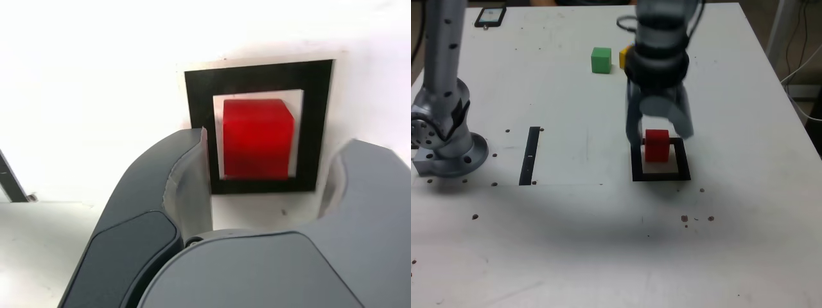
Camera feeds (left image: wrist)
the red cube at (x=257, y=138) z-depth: 15 cm
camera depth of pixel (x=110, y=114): 19 cm
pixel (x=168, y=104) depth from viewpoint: 18 cm
